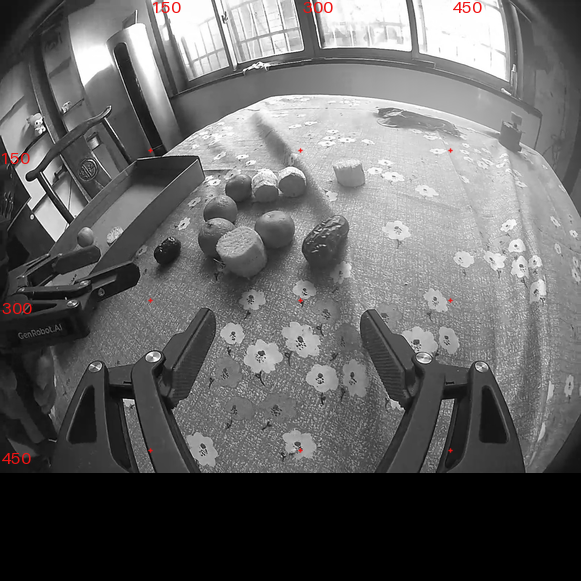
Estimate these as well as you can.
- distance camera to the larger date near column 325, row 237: 0.161 m.
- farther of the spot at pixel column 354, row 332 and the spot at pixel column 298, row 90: The spot at pixel column 298, row 90.
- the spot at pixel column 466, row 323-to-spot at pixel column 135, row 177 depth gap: 0.250 m.
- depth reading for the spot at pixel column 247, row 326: 0.152 m.
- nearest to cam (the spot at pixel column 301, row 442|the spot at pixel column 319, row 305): The spot at pixel column 301, row 442.
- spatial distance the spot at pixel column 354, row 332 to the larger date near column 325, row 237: 0.071 m.
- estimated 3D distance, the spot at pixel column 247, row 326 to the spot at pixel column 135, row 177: 0.415 m.
